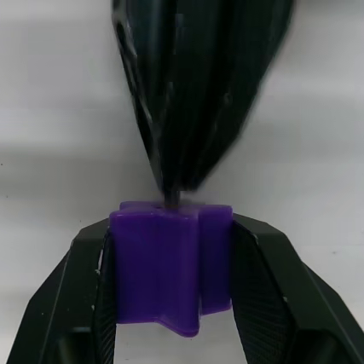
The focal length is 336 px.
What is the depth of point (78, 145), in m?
0.10
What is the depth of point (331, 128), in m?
0.11
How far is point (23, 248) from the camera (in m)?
0.10
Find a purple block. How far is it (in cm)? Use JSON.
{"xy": [170, 265], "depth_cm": 7.8}
